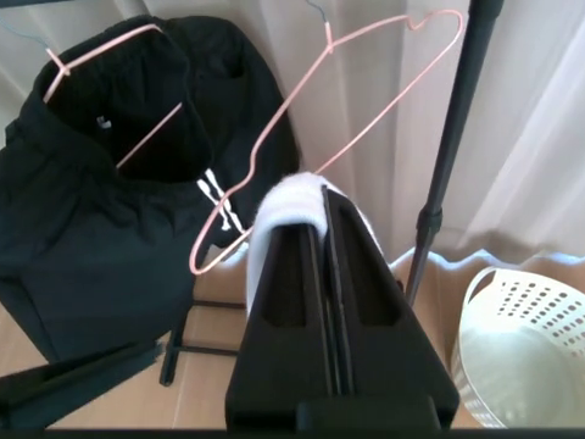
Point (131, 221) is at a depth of 523 mm.
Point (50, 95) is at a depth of 473 mm.
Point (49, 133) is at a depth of 467 mm.
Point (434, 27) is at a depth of 606 mm.
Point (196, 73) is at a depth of 568 mm.
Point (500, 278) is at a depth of 1042 mm.
